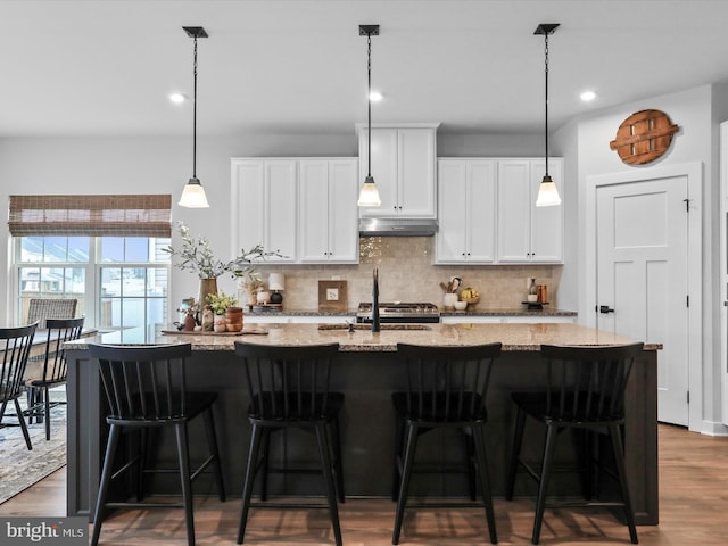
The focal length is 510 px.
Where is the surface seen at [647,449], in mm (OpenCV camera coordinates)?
(1366, 852, 2471)

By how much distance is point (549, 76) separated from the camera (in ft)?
12.3

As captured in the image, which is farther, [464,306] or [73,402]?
[464,306]

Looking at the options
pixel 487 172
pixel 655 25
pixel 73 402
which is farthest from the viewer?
pixel 487 172

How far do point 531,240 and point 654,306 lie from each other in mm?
1212

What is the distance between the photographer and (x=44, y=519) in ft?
8.20

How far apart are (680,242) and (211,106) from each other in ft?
13.0

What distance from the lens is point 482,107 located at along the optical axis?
14.5 feet

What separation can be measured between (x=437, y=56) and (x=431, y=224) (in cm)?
176

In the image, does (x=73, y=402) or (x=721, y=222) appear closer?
(x=73, y=402)

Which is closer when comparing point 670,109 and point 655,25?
point 655,25

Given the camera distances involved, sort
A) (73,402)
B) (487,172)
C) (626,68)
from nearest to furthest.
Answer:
1. (73,402)
2. (626,68)
3. (487,172)

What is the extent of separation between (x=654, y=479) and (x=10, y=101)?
5.28 m

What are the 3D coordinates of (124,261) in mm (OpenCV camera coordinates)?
(-2517, -126, 5395)

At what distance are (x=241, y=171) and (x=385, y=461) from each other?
10.7ft

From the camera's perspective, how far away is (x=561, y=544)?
2.30m

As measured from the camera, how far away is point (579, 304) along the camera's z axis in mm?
4574

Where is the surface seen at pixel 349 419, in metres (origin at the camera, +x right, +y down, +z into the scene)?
(-0.07, 0.77, 2.69)

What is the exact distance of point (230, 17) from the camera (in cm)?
288

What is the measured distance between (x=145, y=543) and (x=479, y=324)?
2.21 metres

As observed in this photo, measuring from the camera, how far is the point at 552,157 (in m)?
5.04

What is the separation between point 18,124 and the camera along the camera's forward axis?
193 inches

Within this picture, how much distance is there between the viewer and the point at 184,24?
9.69 ft
